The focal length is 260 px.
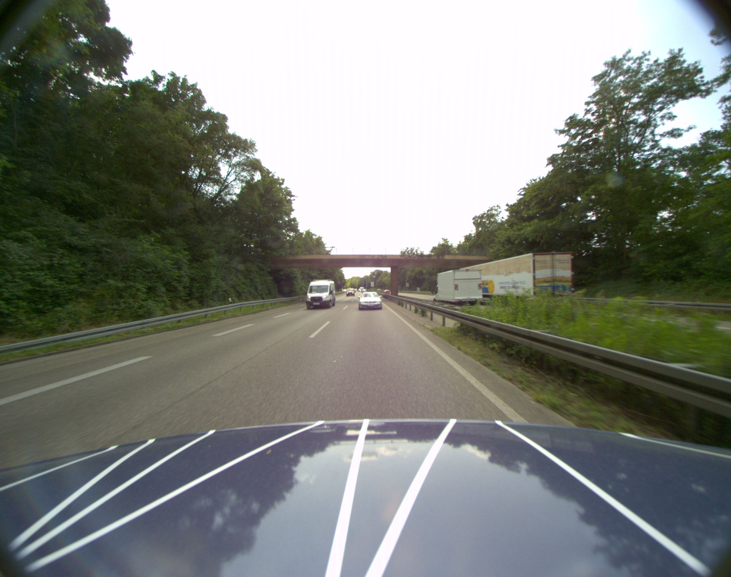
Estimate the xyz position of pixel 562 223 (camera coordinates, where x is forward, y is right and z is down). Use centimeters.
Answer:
(2788, 2122, -732)

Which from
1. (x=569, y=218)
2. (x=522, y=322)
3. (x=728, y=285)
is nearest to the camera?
(x=522, y=322)

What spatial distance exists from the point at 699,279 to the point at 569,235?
28.9ft

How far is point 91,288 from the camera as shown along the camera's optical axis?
11.1 meters

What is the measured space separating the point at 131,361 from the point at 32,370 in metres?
1.91

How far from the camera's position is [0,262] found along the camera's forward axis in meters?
8.32

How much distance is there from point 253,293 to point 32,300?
17233 millimetres

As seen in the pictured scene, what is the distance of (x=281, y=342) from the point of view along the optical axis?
8447 mm

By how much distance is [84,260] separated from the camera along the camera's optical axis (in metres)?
11.2

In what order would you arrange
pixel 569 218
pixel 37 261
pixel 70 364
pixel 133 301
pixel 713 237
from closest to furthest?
pixel 70 364
pixel 37 261
pixel 133 301
pixel 713 237
pixel 569 218

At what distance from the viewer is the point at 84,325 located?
33.5 feet

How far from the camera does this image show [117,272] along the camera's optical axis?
479 inches

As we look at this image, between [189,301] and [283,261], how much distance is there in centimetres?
1777

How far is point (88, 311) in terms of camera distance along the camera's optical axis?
1055 centimetres

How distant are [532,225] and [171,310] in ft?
106

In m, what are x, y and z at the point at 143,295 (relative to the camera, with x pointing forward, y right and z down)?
(13.65, -11.89, 0.20)

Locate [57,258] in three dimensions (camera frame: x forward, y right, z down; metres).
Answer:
(9.92, -11.96, -1.28)

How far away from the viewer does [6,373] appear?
584cm

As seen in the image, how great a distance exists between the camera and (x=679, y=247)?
17.4m

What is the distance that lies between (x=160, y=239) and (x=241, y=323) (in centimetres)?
906

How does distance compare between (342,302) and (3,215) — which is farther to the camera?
(342,302)

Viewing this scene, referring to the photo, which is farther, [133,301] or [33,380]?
[133,301]

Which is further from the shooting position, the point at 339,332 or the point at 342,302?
the point at 342,302
